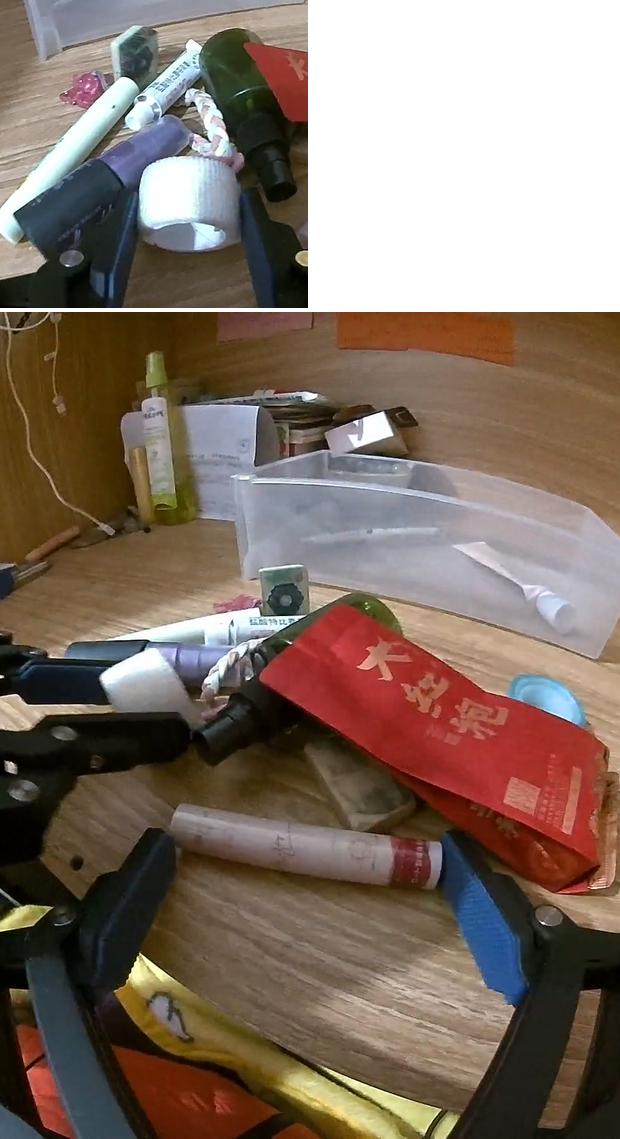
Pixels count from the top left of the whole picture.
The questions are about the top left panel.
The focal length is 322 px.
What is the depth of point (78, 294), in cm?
6.9
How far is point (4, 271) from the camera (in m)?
0.11
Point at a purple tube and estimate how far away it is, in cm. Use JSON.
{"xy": [107, 180], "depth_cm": 12.3}
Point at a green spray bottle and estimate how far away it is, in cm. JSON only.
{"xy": [242, 98], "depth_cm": 14.0}
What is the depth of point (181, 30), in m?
0.24
